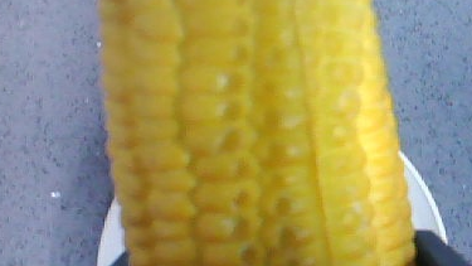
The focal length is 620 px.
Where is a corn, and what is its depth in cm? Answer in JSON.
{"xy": [254, 149], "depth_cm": 8.9}
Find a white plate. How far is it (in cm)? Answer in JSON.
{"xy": [426, 216], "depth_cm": 36.7}
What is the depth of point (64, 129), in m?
0.39
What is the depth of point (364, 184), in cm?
9.4
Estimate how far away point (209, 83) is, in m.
0.09
